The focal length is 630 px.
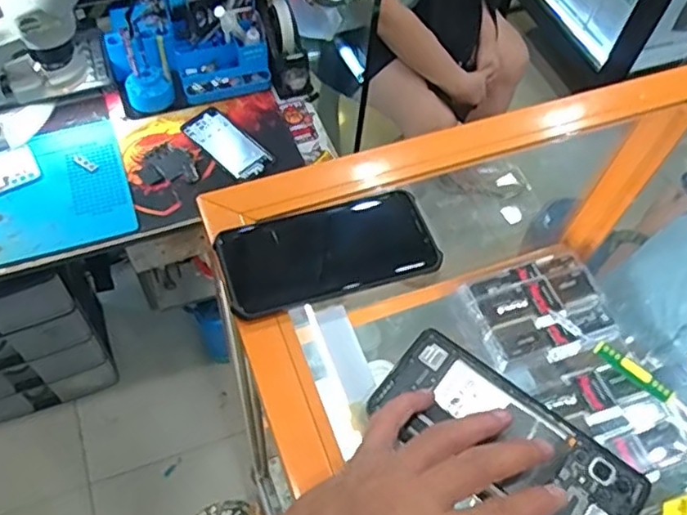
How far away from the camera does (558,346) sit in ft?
2.285

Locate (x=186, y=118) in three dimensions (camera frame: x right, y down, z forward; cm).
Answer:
(-26.1, -22.9, 102.9)

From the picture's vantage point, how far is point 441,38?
133.8 cm

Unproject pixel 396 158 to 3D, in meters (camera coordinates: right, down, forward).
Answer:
(0.041, -0.078, 0.505)

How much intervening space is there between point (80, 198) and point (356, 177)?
0.596 meters

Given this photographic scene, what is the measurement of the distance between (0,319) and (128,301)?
1.732ft

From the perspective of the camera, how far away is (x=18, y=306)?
1092 mm

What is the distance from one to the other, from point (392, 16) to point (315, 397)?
3.381 feet

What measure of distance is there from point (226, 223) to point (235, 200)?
25 mm

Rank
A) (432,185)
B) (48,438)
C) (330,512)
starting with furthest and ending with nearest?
(48,438) → (432,185) → (330,512)

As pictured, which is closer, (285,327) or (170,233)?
(285,327)

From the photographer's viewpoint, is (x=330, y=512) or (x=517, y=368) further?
(x=517, y=368)

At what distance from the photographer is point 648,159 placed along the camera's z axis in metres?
0.650

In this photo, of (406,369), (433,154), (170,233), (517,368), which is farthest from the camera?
(170,233)

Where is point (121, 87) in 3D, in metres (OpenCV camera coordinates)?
(-0.376, -0.288, 1.043)

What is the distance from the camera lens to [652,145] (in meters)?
0.635

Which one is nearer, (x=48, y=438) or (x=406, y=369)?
(x=406, y=369)

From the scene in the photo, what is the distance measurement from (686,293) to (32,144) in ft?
3.046

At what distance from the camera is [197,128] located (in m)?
1.005

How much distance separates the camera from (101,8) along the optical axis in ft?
4.700

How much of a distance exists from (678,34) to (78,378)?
1.916 m

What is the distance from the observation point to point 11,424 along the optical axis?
1409 mm

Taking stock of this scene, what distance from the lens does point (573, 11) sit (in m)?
2.047
